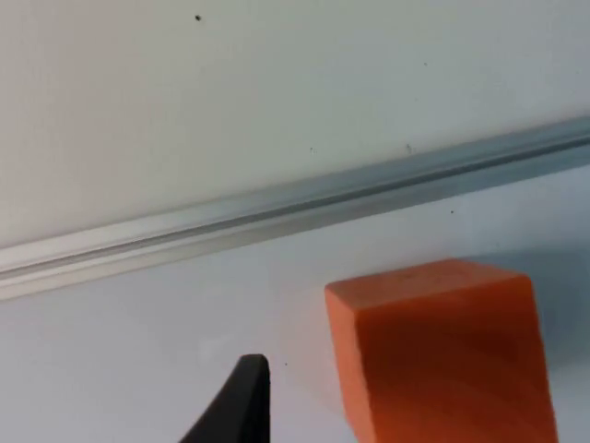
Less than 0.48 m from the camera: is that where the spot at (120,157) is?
yes
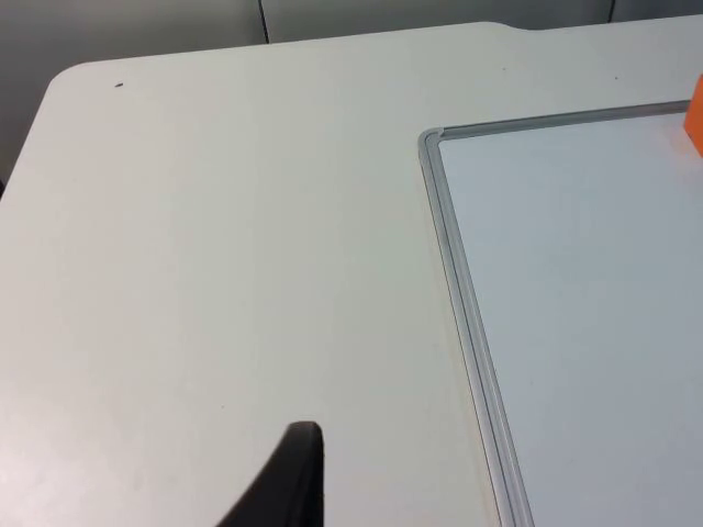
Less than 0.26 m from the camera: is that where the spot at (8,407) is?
no
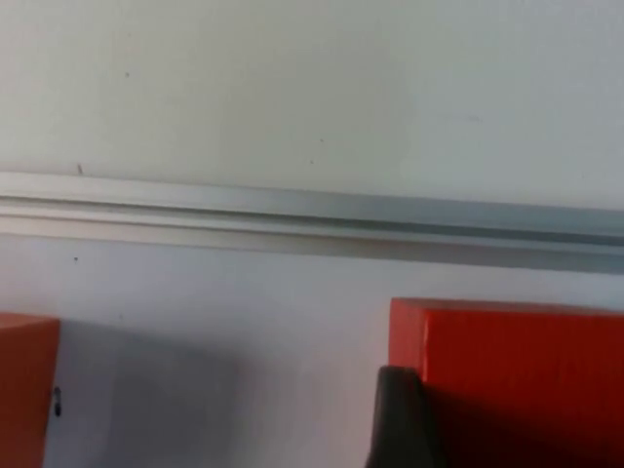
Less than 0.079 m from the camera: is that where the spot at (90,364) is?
no
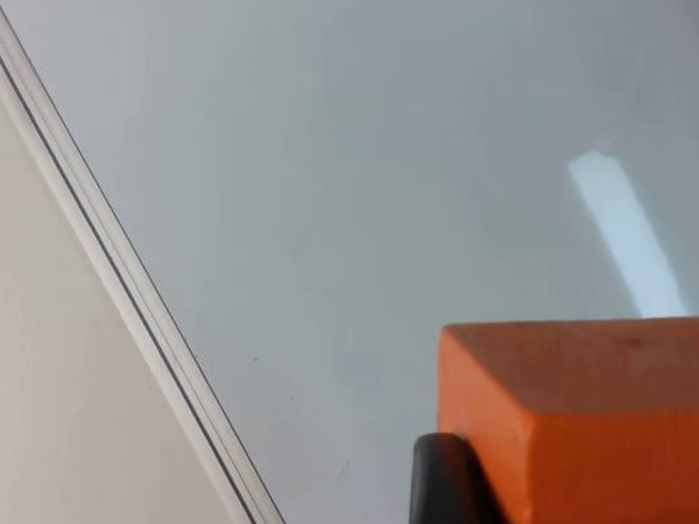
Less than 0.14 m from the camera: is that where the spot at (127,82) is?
no
